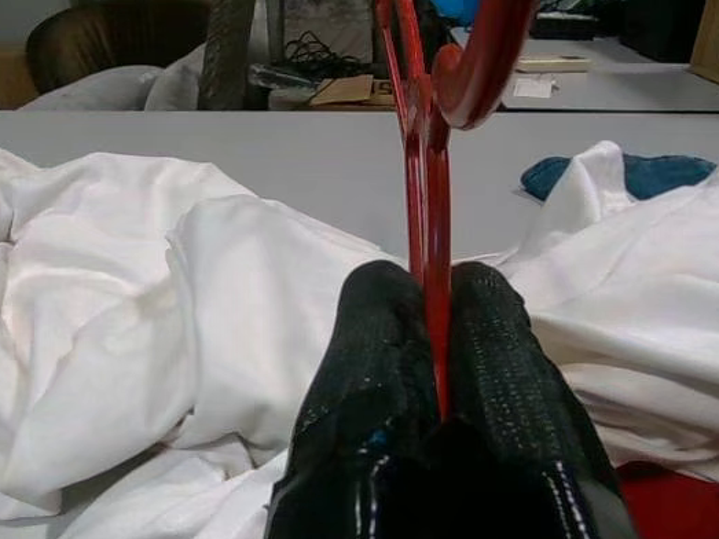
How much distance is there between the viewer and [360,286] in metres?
0.08

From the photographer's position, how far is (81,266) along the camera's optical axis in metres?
0.34

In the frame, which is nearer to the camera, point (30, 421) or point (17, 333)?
point (30, 421)

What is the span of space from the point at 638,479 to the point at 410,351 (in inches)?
5.19

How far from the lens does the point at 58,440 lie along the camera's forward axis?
0.20 meters

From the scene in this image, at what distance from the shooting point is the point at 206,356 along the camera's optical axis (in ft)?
0.69

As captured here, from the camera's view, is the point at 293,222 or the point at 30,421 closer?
the point at 30,421

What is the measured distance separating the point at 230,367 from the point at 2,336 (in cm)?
14.4

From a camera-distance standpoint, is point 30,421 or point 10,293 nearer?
point 30,421

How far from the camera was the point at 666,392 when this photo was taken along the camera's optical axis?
0.14 m

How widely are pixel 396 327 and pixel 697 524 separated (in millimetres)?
136

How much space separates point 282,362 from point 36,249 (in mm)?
207

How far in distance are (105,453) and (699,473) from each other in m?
0.19

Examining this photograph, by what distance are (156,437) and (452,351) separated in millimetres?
163

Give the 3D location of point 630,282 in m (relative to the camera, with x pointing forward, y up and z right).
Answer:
(0.166, -0.004, 0.082)

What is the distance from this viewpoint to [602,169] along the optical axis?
0.27 metres

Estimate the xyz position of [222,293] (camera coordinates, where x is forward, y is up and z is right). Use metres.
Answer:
(0.235, -0.010, -0.057)

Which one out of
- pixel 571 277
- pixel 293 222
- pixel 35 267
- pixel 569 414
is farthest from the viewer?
pixel 35 267

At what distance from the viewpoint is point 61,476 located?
0.641 feet

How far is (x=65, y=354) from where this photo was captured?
0.26 meters

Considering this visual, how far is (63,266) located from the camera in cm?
33.5

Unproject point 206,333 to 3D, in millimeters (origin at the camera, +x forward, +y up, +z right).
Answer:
(218, -24, -59)

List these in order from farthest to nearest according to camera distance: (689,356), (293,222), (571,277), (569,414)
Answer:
(293,222) > (571,277) > (689,356) > (569,414)
